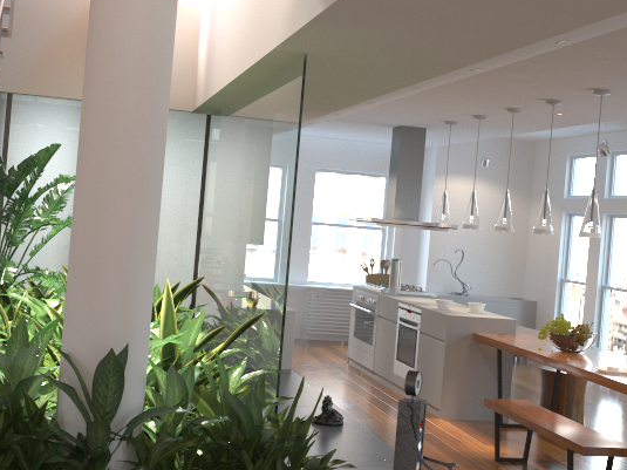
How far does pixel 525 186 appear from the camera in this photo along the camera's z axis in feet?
42.9

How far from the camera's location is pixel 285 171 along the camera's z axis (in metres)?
5.00

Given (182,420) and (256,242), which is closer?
(182,420)

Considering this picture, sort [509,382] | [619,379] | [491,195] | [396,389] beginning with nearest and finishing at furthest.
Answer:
[619,379]
[509,382]
[396,389]
[491,195]

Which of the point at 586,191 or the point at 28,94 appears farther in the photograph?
the point at 586,191

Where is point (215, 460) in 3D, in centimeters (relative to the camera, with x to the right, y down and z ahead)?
(-37, 86, 397)

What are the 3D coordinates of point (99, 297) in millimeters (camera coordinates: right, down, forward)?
(-791, 229, 3852)

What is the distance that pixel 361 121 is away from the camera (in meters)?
10.4

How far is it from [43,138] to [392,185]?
3902 mm

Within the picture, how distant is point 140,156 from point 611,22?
1.85 metres

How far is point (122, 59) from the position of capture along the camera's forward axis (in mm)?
3837

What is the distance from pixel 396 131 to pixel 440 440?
4.03 m

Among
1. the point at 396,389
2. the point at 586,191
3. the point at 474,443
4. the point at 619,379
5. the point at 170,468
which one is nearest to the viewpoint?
the point at 170,468

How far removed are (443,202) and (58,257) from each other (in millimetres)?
3620

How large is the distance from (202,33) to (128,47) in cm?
410

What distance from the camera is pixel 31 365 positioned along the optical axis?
398 centimetres

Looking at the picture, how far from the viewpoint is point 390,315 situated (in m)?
9.78

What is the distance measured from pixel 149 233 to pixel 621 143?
812 centimetres

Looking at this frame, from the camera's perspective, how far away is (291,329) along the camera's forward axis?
25.6 feet

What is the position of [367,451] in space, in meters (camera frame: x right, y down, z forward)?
(0.27, 1.08, 5.21)

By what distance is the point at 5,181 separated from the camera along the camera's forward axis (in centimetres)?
693

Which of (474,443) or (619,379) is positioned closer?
(619,379)

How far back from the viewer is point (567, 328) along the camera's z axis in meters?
7.41
